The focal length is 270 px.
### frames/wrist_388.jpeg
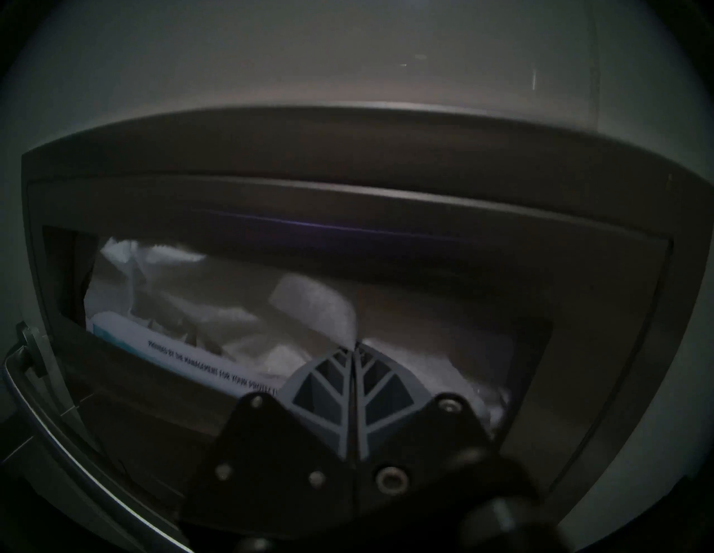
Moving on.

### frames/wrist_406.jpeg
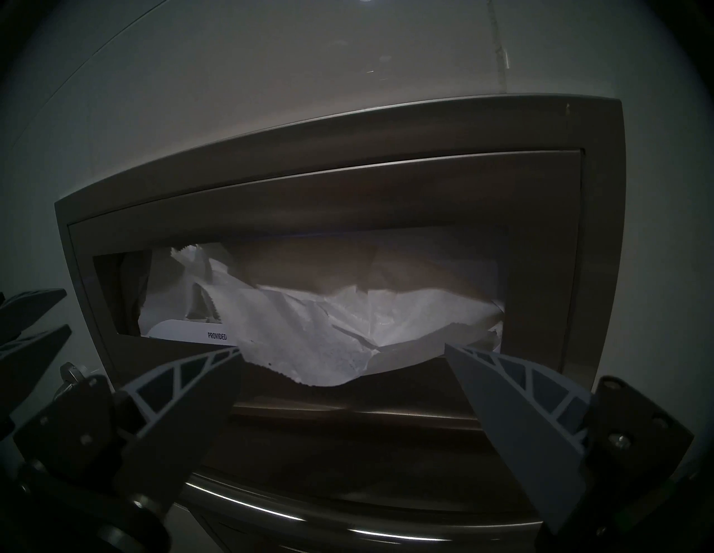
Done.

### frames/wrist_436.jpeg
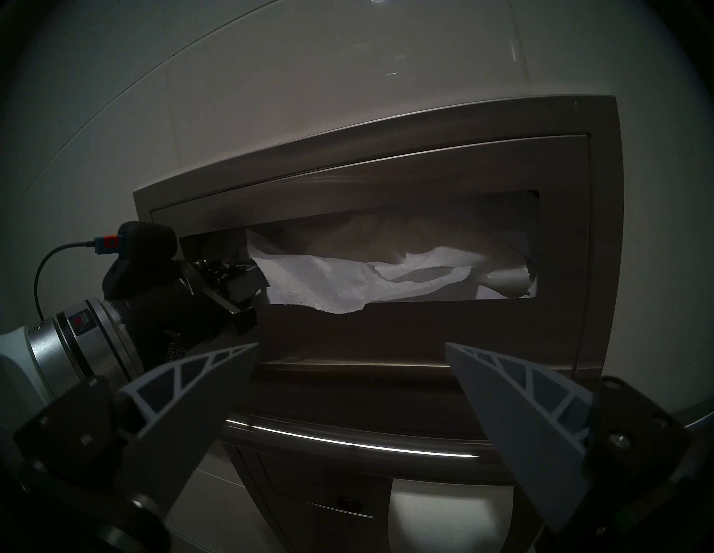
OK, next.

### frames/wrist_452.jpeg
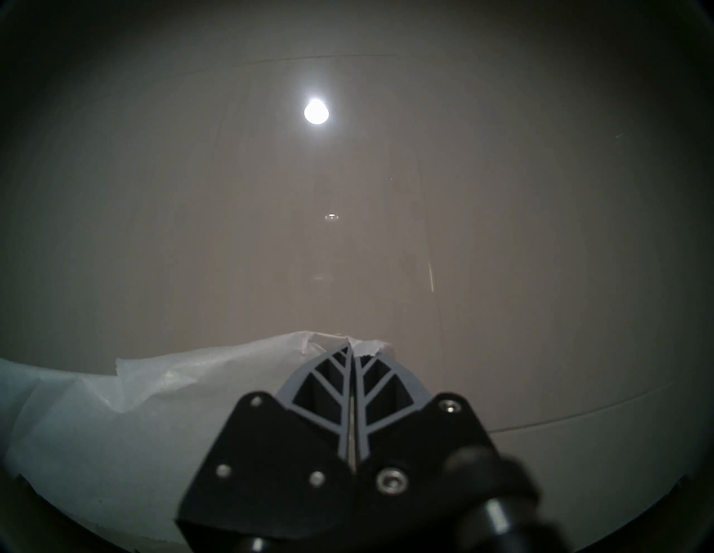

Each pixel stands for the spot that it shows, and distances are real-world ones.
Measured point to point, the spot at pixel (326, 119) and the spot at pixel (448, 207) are 8.8 in apart.
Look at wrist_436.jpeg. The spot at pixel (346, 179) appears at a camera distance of 7.8 in.
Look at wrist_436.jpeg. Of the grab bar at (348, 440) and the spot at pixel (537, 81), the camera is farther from the grab bar at (348, 440).
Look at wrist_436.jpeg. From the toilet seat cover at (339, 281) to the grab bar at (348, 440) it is 5.2 in.
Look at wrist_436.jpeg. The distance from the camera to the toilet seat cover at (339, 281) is 9.4 in.
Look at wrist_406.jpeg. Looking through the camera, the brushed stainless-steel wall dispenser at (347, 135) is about 5.1 in away.
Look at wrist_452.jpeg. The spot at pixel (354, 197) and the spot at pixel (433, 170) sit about 4.6 in from each other.
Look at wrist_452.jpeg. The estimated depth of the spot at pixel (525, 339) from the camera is 11.6 in.
